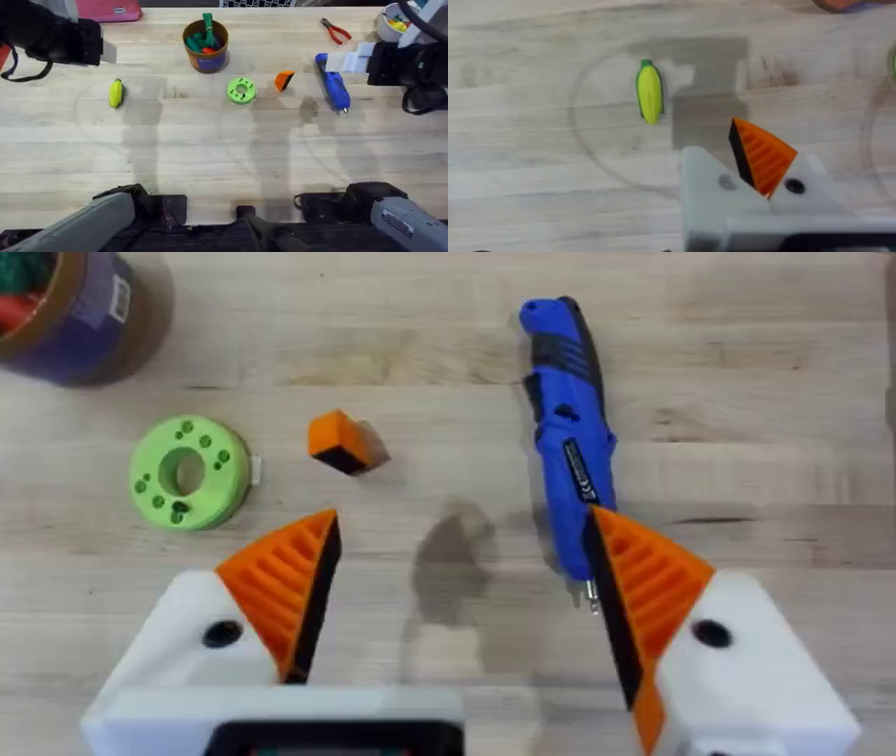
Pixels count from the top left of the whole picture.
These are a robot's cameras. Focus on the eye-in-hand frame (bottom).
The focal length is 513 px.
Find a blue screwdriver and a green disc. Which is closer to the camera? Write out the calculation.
Blue screwdriver: at (569, 448), depth ≈ 34.7 cm
Green disc: at (188, 473), depth ≈ 40.5 cm
Depths: 34.7 < 40.5
Answer: blue screwdriver
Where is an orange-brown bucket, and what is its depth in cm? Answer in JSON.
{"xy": [70, 308], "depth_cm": 34.2}
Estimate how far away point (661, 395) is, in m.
0.39
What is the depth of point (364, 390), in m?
0.41
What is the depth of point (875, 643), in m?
0.36
